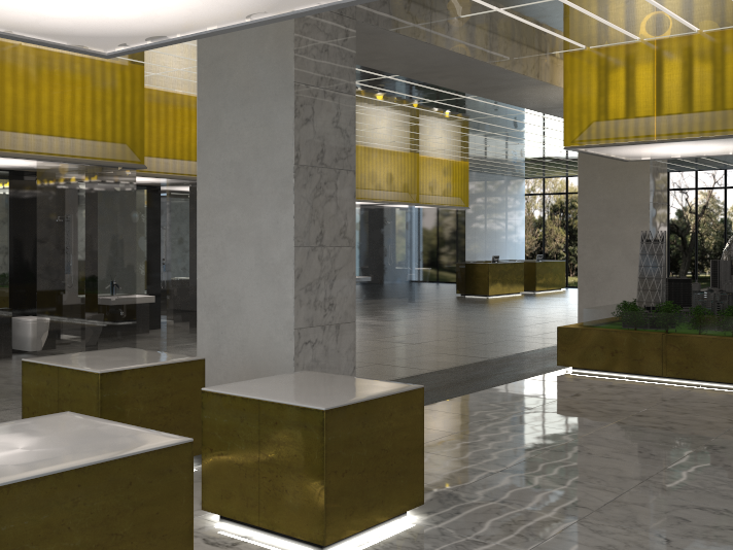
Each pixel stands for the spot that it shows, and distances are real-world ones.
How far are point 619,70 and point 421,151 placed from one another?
18.6 meters

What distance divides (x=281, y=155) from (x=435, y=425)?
4.15 m

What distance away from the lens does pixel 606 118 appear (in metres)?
16.8

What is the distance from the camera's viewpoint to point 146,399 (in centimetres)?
877

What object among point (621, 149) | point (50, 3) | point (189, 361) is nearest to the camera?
point (50, 3)

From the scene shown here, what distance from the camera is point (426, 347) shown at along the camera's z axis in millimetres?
21021

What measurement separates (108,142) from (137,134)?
0.79m

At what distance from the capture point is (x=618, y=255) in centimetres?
2283

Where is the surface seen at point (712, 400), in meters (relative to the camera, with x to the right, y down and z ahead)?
(5.16, 1.90, 15.13)

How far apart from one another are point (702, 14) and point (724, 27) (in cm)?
112

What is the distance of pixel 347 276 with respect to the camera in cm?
1175

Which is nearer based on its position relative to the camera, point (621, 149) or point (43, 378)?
point (43, 378)

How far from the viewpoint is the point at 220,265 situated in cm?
1139

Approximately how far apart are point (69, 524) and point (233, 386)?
9.80ft

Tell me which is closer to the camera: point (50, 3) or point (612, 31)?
point (50, 3)

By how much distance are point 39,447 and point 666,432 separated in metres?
9.31

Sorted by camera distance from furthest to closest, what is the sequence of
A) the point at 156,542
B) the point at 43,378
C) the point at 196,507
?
the point at 43,378 → the point at 196,507 → the point at 156,542

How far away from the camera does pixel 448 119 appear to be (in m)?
26.1

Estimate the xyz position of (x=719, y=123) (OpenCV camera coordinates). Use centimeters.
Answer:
(561, -251, 1593)

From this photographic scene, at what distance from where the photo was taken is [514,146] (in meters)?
33.9

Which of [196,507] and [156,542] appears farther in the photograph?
[196,507]

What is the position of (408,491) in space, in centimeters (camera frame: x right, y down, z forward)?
(32, 187, 792)

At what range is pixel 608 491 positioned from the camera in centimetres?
936
